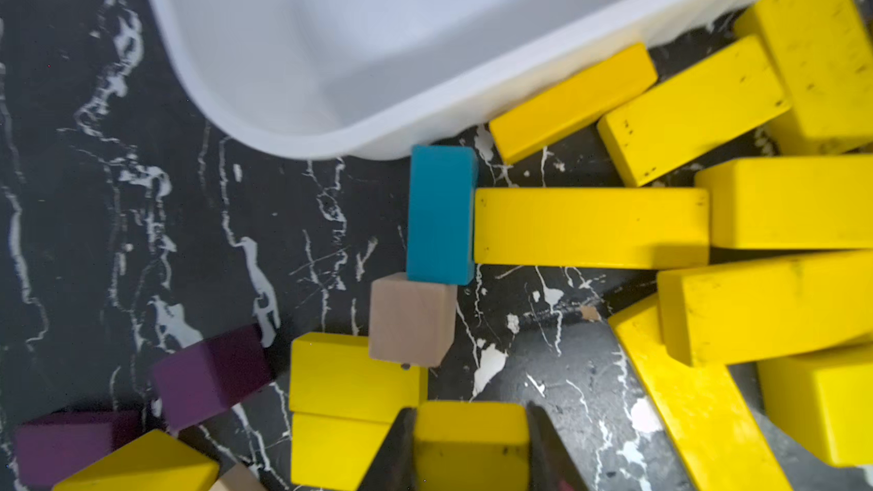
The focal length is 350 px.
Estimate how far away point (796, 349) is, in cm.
12.0
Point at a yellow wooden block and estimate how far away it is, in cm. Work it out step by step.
Pixel: (471, 469)
Edges: (417, 474), (529, 474)
Size in the image = 529 - 417 = 112 px
True size: about 2.5 cm
Distance = focal length * true size / size in the image = 350 * 2.5 / 112 = 7.8 cm
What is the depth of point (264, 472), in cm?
17.3
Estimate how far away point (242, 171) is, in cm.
17.4
